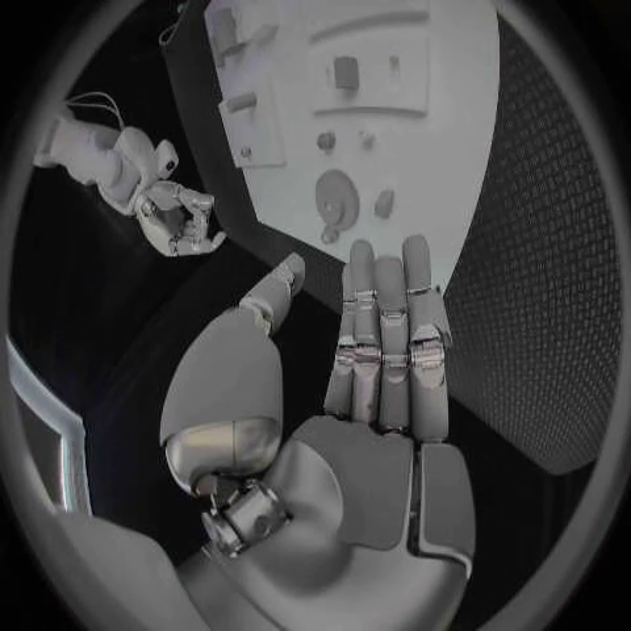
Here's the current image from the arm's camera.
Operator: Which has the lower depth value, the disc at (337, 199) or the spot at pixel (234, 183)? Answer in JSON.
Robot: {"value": "disc at (337, 199)"}
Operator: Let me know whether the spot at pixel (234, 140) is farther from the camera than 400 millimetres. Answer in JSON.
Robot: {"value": false}
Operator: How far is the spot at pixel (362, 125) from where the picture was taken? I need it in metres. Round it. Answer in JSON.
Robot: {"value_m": 0.13}
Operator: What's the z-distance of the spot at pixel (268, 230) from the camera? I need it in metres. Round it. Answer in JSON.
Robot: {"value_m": 0.39}
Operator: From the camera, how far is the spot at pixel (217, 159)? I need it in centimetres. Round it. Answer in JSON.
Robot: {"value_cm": 35}
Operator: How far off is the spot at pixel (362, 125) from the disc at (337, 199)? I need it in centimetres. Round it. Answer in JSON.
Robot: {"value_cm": 7}
